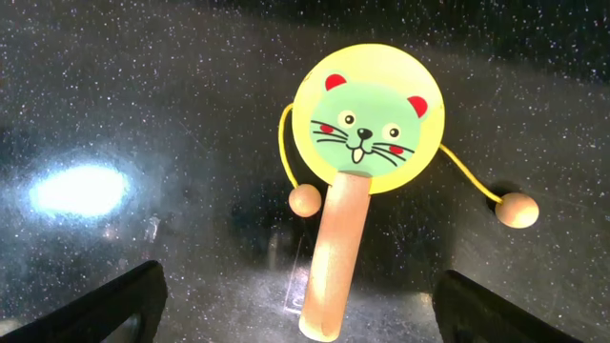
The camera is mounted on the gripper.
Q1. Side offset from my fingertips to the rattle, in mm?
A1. 20 right

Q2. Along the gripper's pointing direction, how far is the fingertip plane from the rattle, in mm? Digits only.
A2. 18

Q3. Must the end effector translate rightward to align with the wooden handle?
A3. yes

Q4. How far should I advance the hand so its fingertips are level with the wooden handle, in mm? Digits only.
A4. 5

